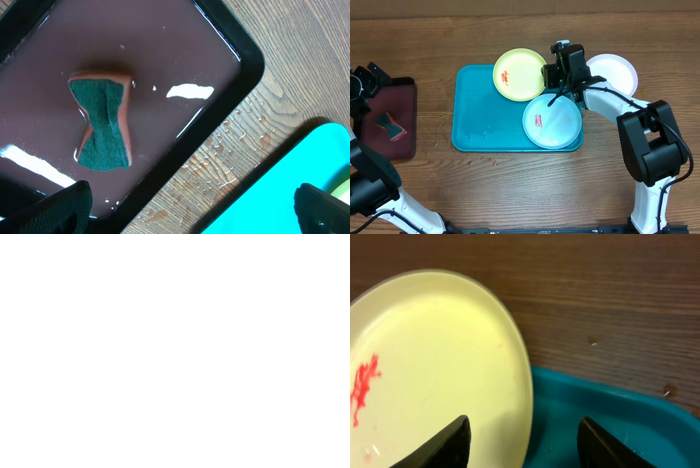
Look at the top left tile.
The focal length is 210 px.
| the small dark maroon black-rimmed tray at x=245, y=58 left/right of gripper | Right |
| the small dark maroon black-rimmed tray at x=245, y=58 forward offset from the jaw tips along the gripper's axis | 16.7 cm |
